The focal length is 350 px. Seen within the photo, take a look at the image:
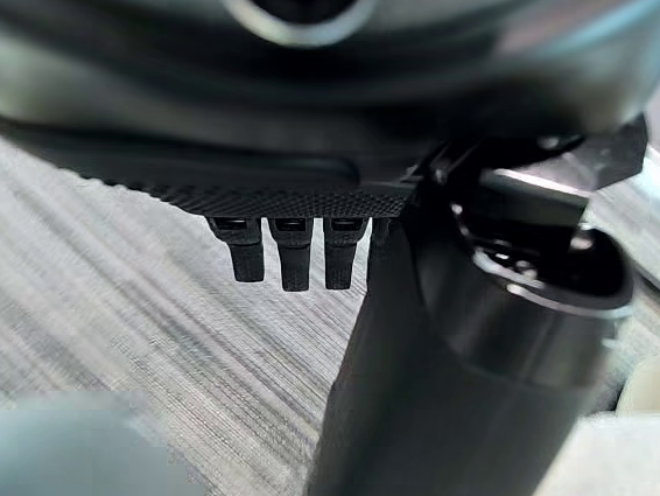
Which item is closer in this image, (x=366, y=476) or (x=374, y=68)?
(x=374, y=68)

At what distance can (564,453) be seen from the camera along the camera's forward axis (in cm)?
33.3

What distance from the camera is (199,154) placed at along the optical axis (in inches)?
2.40

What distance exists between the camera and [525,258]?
6.1 centimetres

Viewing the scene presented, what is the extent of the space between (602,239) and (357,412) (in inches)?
2.41

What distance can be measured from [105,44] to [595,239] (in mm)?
84

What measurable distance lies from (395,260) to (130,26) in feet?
0.182

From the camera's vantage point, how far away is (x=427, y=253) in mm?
62

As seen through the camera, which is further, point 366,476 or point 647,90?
point 366,476

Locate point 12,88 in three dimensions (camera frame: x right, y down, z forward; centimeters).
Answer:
(-4.9, -2.5, 5.5)

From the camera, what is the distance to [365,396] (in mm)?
79

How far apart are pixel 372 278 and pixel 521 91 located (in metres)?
0.047

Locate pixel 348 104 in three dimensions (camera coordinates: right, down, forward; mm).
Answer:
(3, -21, 52)

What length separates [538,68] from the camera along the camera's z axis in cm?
4.7

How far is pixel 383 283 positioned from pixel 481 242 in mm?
21

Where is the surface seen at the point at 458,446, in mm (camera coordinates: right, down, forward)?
(24, 38, 66)

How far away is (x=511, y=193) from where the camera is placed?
0.057 m

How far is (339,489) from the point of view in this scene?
0.302ft

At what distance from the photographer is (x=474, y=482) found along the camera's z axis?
0.070m
